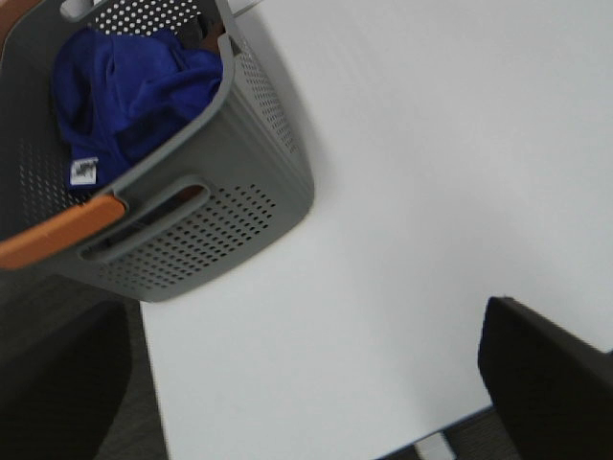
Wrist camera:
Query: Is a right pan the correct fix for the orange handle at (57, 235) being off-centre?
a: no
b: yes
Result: a: no
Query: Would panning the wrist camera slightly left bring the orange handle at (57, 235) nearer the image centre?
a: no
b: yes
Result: b: yes
